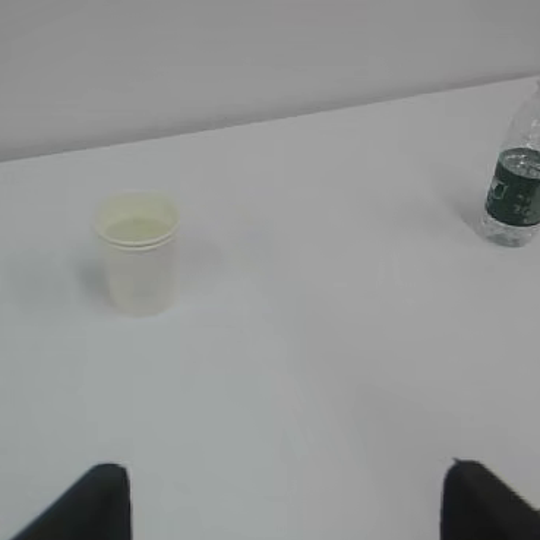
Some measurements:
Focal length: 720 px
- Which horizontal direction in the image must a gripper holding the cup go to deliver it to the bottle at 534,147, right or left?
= right
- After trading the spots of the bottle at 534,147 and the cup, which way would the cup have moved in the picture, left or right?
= right
